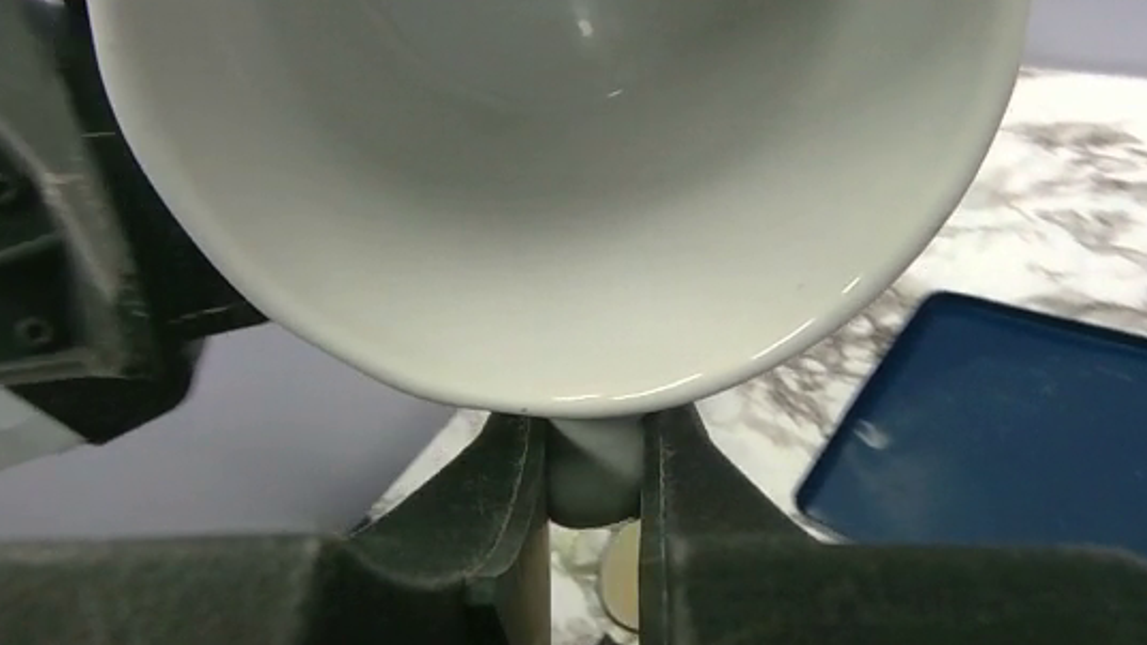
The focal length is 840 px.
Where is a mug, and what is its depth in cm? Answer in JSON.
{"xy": [558, 84], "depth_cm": 14.4}
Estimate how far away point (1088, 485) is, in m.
0.517
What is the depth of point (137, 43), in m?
0.093
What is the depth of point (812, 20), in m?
0.127
